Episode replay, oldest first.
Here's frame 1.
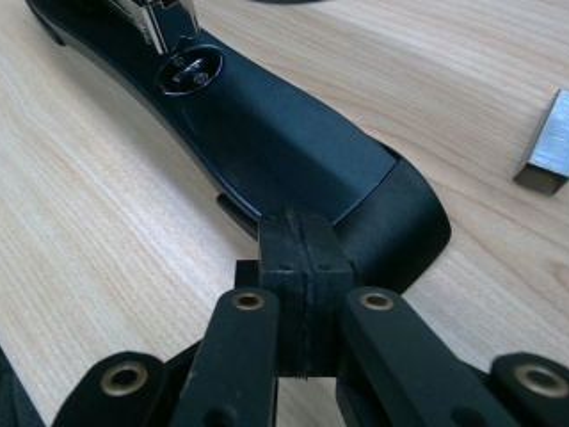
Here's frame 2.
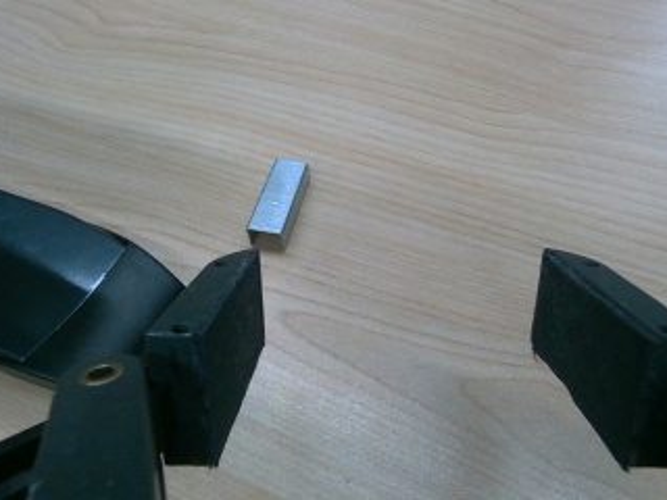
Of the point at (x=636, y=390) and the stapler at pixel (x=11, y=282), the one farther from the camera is the stapler at pixel (x=11, y=282).
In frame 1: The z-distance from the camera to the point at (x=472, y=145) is 14 cm.
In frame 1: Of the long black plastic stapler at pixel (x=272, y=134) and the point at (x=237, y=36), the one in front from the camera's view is the long black plastic stapler at pixel (x=272, y=134).
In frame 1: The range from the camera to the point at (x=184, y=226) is 13 cm.
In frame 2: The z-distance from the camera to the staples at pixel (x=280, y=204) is 16 cm.
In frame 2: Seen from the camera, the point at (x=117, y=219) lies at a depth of 17 cm.
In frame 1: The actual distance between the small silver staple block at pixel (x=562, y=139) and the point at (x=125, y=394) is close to 14 cm.
